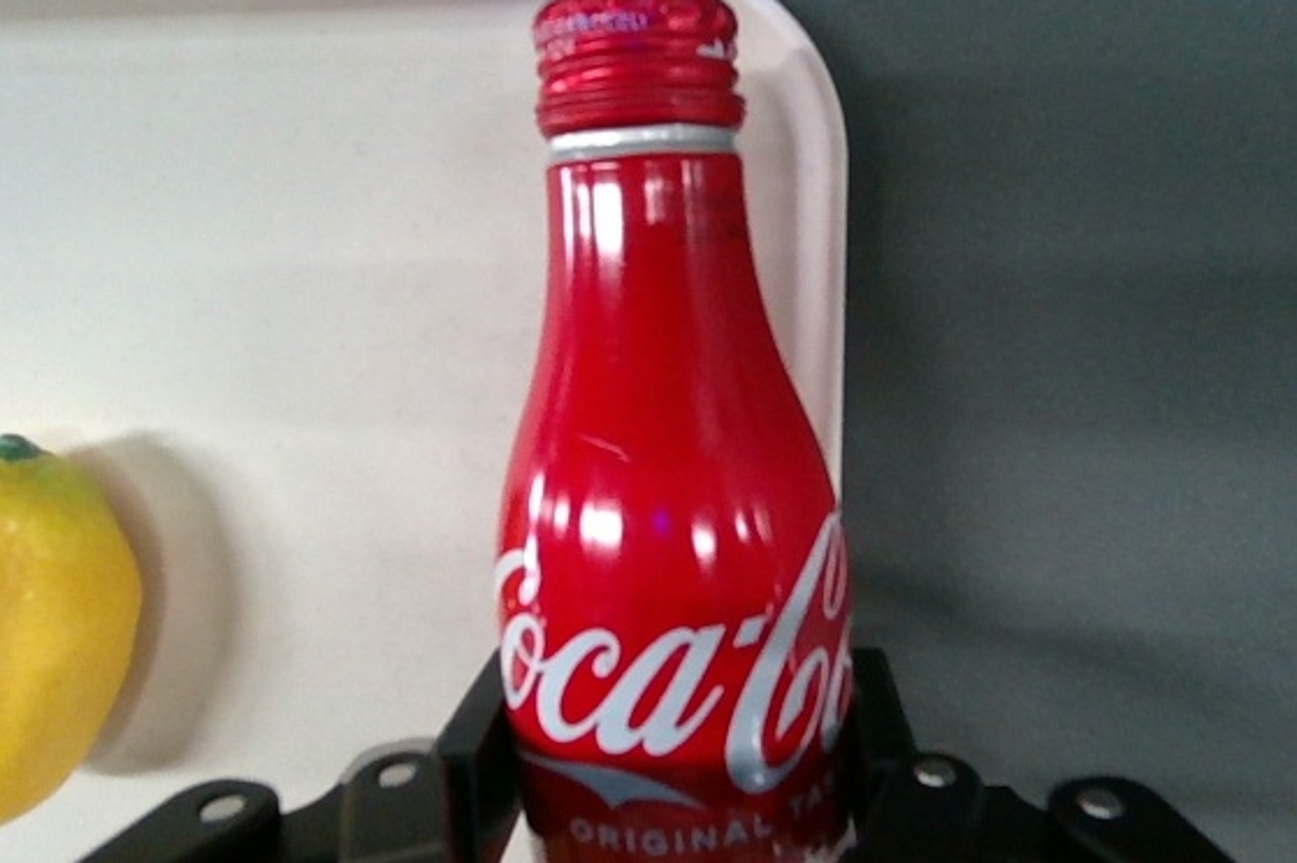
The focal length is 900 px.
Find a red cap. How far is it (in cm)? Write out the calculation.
Position in the image: (636, 56)
Opposite edges: (536, 64), (736, 54)
Size in the image = sqrt((736 - 536)^2 + (64 - 54)^2) = 200 px
Real size ≈ 2.6 cm
Depth = focal length * real size / size in the image = 900 * 2.6 / 200 = 11.7 cm
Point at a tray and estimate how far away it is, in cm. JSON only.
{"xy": [286, 244], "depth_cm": 18.0}
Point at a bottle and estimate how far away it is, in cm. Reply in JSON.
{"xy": [667, 453], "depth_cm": 11.1}
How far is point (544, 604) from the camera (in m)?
0.114
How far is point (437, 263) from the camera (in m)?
0.177
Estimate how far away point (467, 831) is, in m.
0.112
